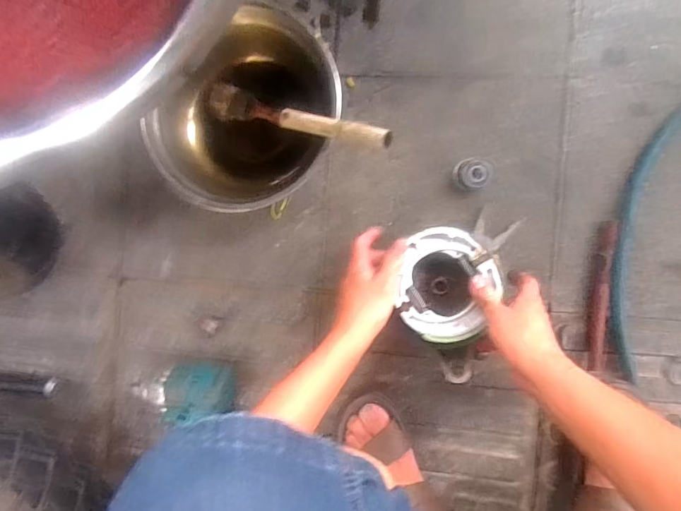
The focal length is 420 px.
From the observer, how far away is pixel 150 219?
0.598 metres

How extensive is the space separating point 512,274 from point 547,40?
0.301 metres

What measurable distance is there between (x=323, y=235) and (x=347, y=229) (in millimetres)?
34

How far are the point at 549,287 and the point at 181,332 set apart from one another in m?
0.498

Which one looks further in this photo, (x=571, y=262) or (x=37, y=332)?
(x=37, y=332)

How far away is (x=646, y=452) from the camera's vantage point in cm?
28.8

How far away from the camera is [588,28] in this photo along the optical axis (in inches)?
20.79

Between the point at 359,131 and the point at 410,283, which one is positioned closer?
the point at 359,131

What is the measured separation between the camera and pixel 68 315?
634mm

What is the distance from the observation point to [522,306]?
432mm

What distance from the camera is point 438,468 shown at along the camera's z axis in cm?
55.3

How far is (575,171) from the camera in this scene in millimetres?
530

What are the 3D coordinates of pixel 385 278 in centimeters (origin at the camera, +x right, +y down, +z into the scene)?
(5.1, 2.6, 47.3)

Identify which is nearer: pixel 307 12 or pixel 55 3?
pixel 55 3

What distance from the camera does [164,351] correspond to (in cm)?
58.0

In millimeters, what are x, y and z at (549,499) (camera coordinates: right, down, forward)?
(265, 309, 529)

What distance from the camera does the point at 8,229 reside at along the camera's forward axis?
0.437 metres

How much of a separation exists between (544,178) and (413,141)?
173mm

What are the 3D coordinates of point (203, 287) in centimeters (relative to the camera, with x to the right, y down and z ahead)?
(-19.2, 4.5, 58.6)

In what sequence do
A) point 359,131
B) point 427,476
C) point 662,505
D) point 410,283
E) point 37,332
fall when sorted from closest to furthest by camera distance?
point 662,505
point 359,131
point 410,283
point 427,476
point 37,332

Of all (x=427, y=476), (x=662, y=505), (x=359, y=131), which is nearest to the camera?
(x=662, y=505)

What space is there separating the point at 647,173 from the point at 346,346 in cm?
43.8

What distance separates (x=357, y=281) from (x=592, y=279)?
0.304m
